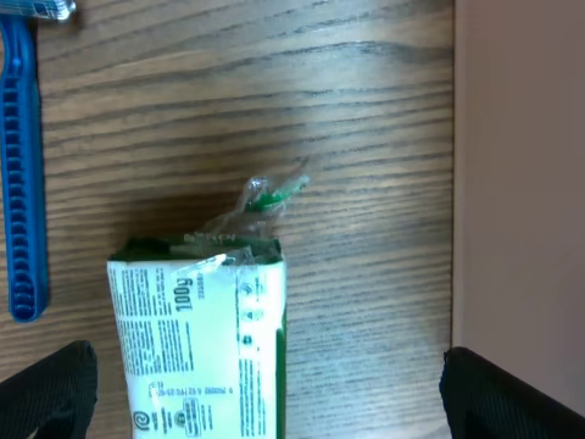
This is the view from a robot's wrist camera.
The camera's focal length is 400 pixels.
* **estimated depth of the point at (350, 134) (cm):** 14
* **depth of the point at (477, 377) (cm):** 8
* **estimated depth of the point at (475, 31) (cm):** 13
* **the point at (512, 56) distance from viewpoint (cm):** 14
